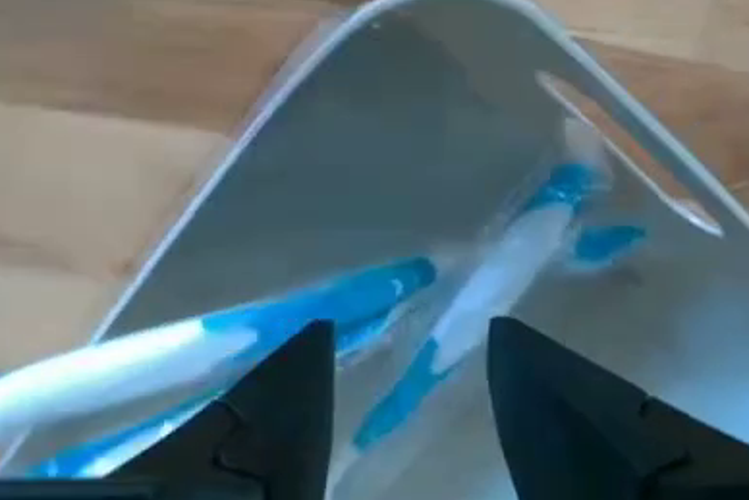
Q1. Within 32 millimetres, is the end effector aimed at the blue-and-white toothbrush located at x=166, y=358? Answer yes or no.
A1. no

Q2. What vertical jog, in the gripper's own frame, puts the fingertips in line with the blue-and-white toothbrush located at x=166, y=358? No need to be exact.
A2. 2 centimetres down

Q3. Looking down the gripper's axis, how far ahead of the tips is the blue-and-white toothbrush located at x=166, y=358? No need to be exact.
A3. around 3 centimetres

